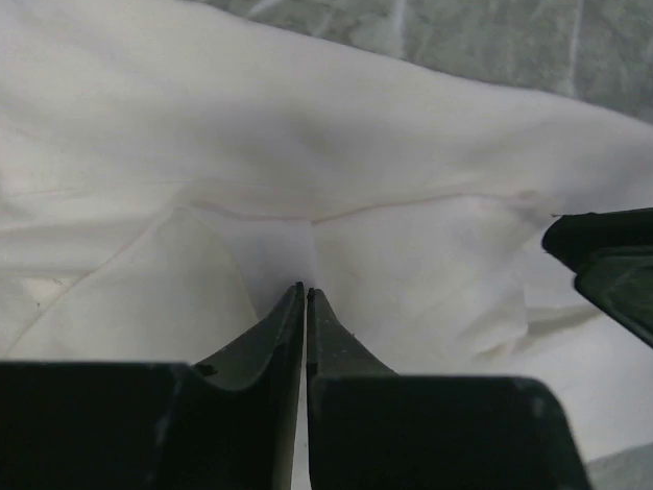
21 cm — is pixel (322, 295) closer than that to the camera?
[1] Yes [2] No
1
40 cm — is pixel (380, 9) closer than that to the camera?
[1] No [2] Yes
2
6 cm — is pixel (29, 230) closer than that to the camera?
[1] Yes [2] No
2
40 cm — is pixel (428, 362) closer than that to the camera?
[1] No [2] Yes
2
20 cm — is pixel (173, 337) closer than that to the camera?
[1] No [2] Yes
2
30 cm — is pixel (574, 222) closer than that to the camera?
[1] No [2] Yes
2
